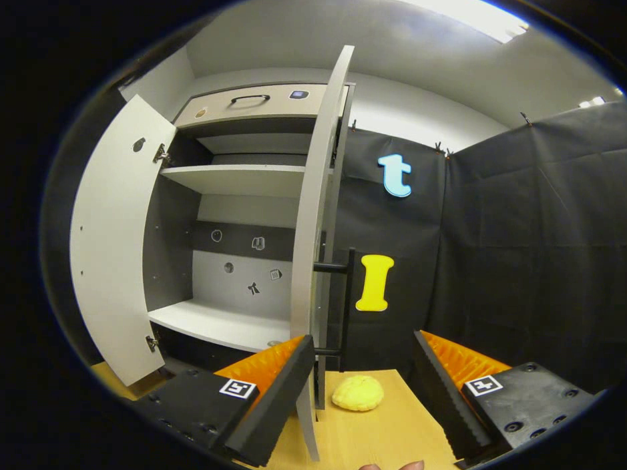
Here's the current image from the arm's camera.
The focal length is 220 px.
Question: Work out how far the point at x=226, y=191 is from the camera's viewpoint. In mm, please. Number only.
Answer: 704

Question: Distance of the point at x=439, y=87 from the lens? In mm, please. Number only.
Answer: 1586

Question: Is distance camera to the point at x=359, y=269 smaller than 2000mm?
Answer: yes

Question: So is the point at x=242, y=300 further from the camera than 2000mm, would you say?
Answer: no

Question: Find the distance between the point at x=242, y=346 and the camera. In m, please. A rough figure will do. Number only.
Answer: 0.43

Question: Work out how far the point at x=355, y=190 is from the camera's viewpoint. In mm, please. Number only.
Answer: 1049

